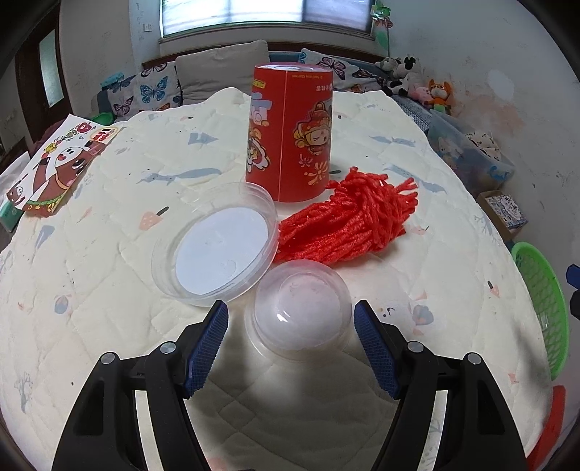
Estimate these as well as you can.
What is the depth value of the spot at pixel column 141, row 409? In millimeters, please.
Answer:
88 millimeters
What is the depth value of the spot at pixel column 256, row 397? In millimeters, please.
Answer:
105 millimeters
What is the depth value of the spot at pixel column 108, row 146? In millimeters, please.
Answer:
281 millimeters
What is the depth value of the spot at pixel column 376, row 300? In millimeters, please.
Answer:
145 millimeters
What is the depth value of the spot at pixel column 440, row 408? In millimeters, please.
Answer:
94 millimeters
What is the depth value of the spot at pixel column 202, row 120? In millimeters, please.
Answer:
312 millimeters
